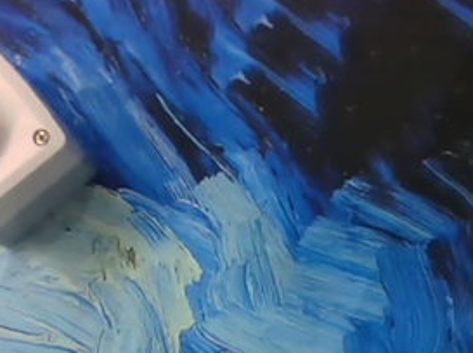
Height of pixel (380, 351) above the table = 0.0 inches
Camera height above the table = 16.8 inches
